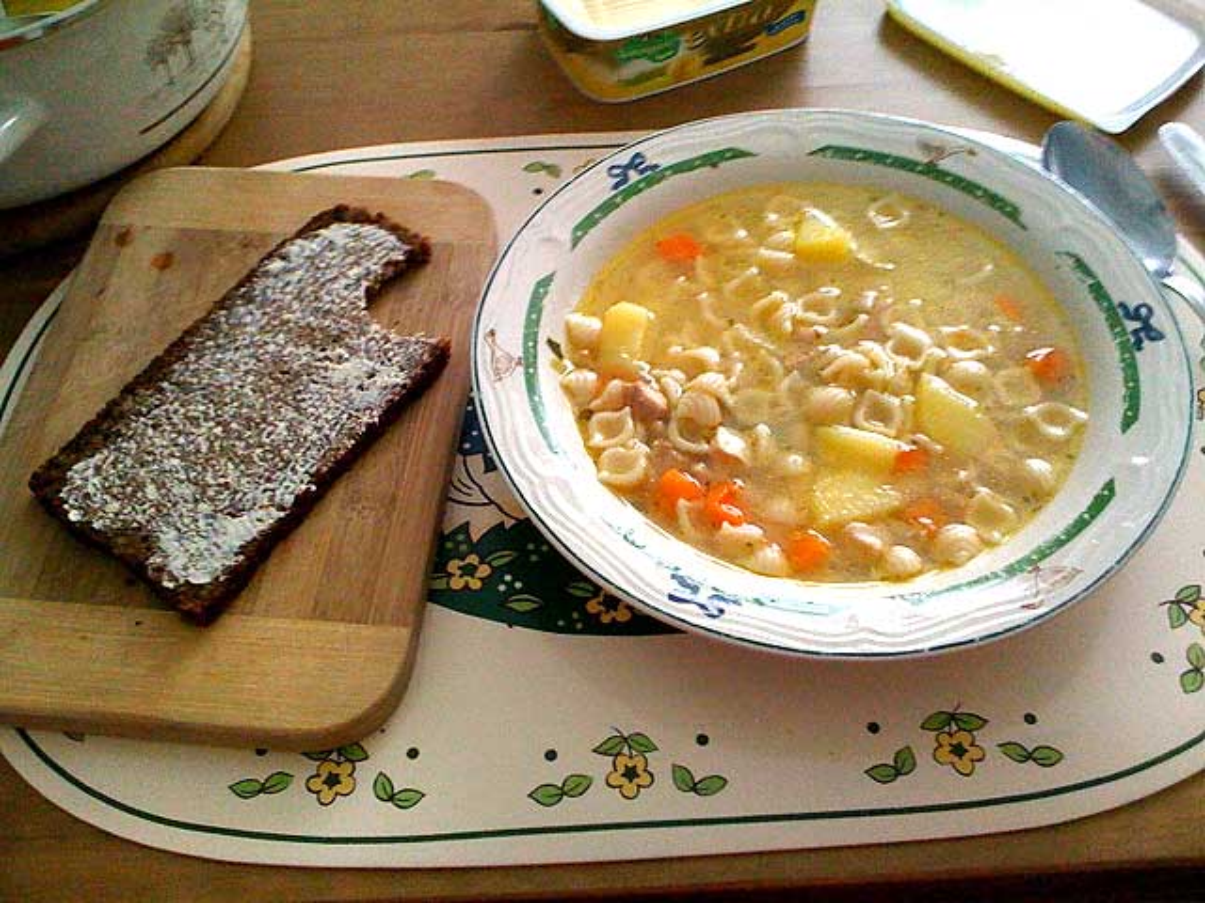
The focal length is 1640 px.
Would you mind estimating how wide the bowl rim is, in centimetres? Digits only.
21.1
Judging by the image, how wide do you think the slice of dark rye bread seen at (245, 416) is, in centimetres? Digits only.
6.9
Give an estimate of the overall length of the potato chunk seen at (855, 448). In centimetres, please. Digits only.
3.0
